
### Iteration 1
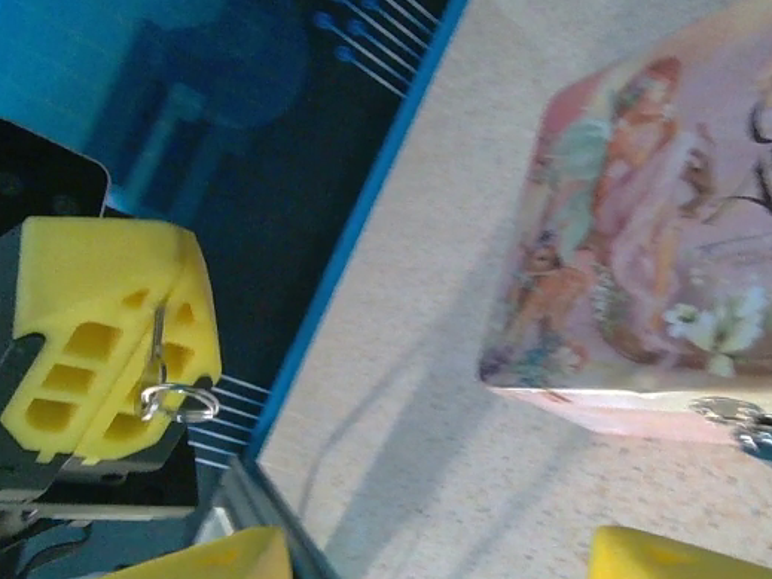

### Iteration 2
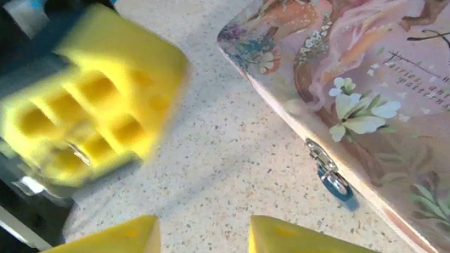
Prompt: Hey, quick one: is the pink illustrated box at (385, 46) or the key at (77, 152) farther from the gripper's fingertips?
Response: The pink illustrated box

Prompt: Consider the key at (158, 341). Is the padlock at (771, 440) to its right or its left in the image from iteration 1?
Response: Right

